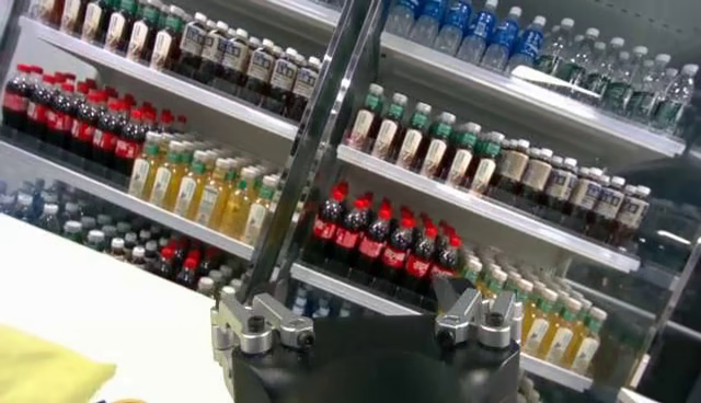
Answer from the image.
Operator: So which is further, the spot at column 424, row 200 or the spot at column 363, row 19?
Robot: the spot at column 424, row 200
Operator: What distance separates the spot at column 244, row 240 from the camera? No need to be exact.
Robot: 41 inches
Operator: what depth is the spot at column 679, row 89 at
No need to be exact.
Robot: 39 inches
